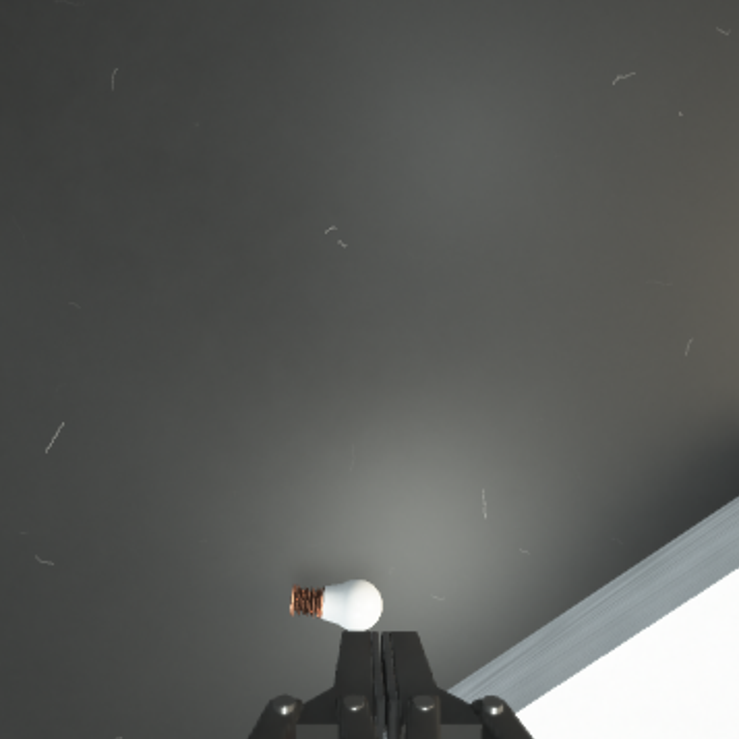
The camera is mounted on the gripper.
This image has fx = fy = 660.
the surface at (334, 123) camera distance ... 0.23 metres.
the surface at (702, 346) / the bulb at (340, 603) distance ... 0.16 metres.
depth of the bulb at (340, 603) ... 0.23 metres.
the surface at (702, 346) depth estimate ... 0.24 metres.
